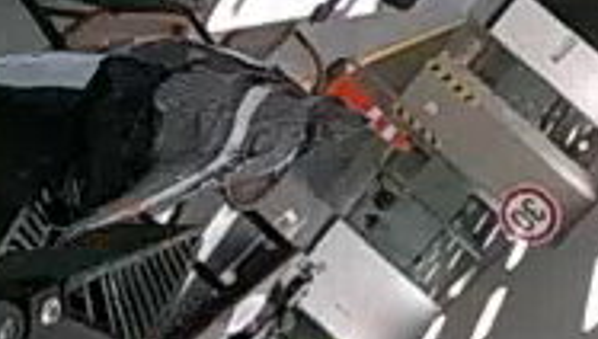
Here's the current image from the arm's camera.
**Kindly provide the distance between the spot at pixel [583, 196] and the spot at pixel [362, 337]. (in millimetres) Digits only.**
5026

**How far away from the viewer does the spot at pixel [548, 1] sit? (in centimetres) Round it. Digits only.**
831

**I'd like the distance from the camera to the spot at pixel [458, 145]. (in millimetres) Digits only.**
7572

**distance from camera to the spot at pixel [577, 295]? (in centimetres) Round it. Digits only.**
565

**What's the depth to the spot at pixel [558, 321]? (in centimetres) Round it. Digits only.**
561

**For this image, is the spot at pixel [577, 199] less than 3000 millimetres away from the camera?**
No.

